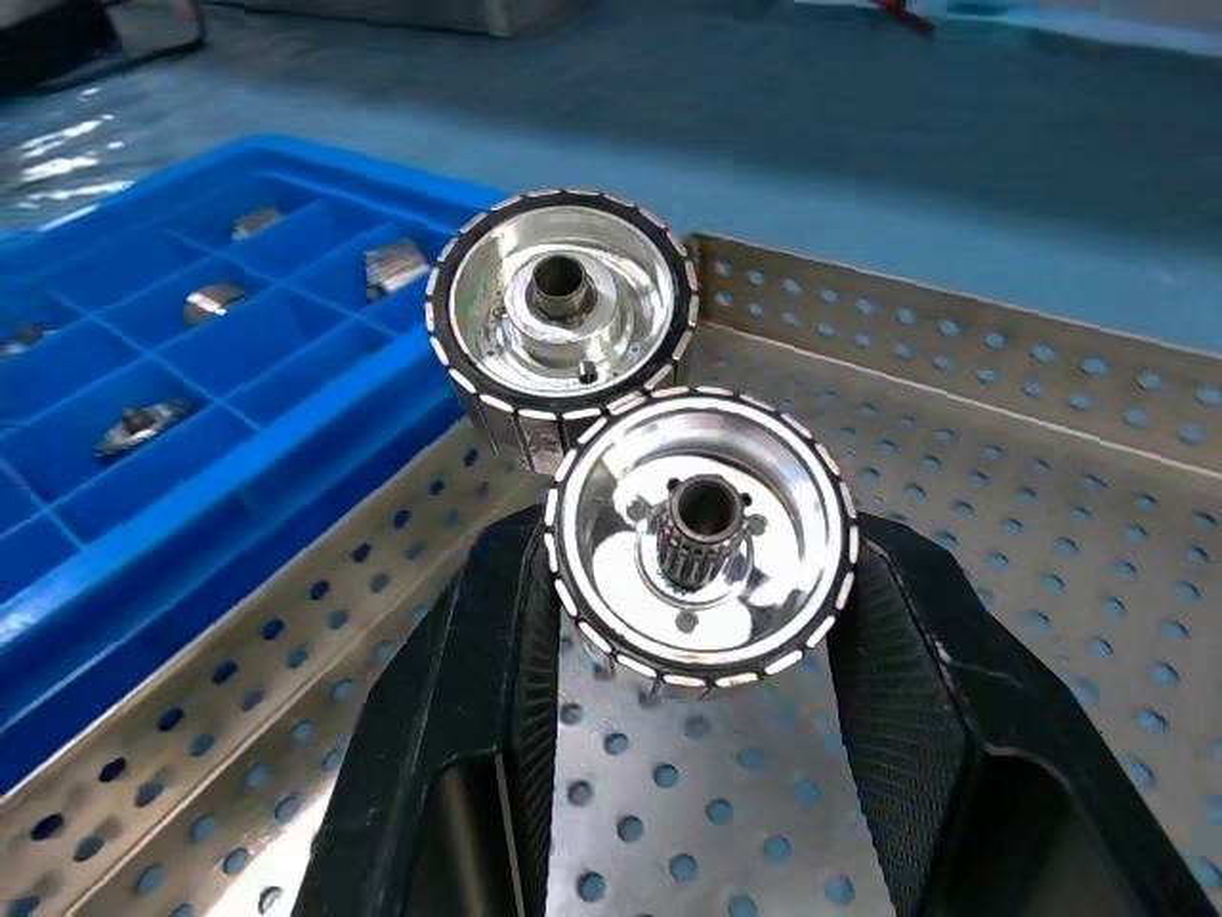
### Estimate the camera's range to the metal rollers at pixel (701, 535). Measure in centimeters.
7.6 centimeters

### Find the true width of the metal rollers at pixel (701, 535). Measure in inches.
1.3 inches

